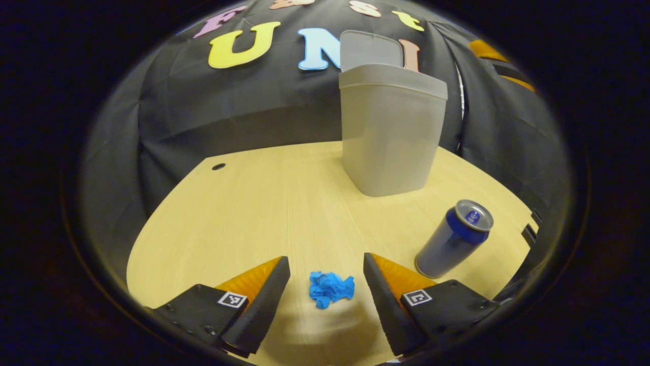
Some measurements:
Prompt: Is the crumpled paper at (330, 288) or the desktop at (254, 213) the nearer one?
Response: the crumpled paper

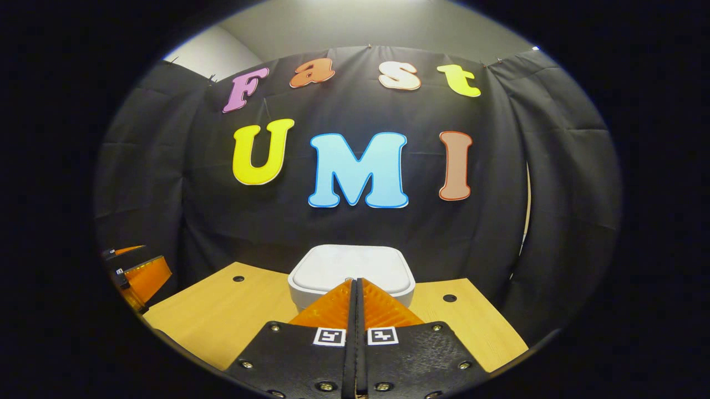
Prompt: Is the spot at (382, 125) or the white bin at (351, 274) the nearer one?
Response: the white bin at (351, 274)

